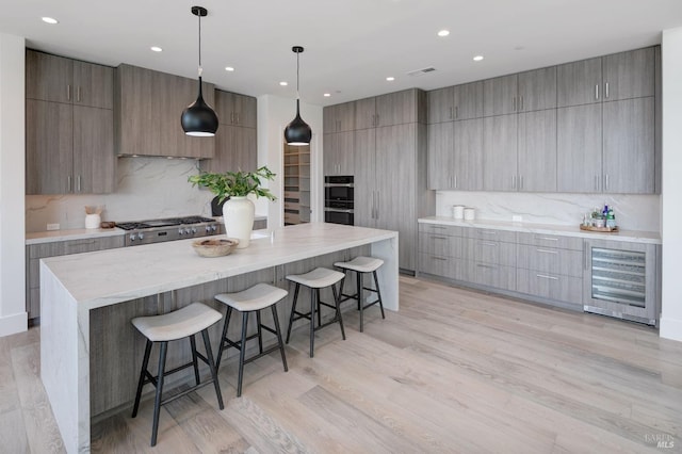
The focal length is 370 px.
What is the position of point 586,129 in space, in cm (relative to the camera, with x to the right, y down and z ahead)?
(272, -108, 409)

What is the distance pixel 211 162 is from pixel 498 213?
13.5ft

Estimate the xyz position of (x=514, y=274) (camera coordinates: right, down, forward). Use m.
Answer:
(2.10, 0.58, 4.49)

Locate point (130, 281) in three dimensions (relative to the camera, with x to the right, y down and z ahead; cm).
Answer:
(-111, 29, 195)

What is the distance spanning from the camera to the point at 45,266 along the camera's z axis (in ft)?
7.40

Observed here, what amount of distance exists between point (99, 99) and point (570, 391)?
526 centimetres

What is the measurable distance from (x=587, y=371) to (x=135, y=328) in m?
3.20

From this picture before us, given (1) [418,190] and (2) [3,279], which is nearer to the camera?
(2) [3,279]

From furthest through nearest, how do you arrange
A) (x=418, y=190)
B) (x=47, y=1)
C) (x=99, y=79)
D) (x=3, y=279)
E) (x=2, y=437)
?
(x=418, y=190) → (x=99, y=79) → (x=3, y=279) → (x=47, y=1) → (x=2, y=437)

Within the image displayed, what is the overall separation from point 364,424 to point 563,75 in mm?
4273

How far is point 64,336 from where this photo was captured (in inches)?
74.1

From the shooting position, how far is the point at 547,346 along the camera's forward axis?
3.19 meters

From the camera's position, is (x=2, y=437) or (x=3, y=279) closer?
(x=2, y=437)

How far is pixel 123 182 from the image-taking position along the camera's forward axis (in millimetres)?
4645

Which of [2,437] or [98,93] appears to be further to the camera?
[98,93]

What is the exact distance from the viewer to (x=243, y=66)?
14.0 feet

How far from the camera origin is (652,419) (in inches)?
86.9

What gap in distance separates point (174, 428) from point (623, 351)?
3.50 metres

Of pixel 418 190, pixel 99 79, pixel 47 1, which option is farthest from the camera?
pixel 418 190

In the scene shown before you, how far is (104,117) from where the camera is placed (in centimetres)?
422

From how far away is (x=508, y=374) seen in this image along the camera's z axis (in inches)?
107

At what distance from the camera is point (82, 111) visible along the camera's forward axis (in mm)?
4055

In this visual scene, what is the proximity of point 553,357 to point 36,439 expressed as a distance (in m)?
3.53
